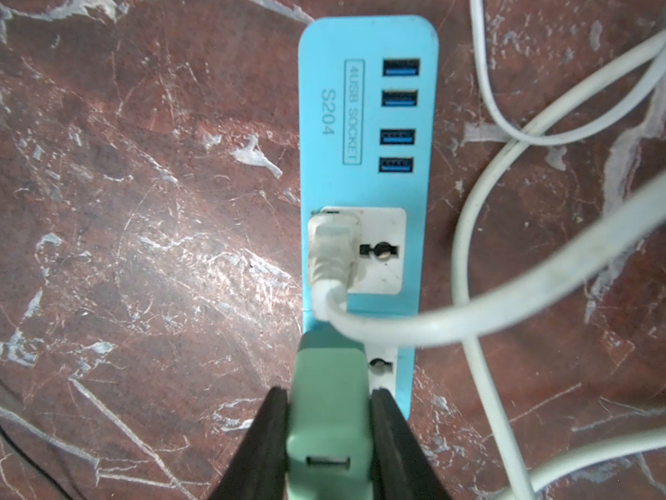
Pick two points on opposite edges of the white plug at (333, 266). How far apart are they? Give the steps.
True span ≈ 1.8 cm
Opposite edges: (308, 266), (354, 266)
Apparent span = 354 − 308 = 46 px
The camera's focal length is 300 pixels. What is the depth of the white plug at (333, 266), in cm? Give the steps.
Depth = focal length × true span ÷ apparent span = 300 × 1.8 ÷ 46 = 11.7 cm
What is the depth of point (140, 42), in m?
0.14
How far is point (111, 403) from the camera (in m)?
0.19
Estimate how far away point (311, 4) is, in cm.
12.9
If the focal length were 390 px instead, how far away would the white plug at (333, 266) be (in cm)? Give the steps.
Depth = focal length × true span ÷ apparent span = 390 × 1.8 ÷ 46 = 15.3 cm
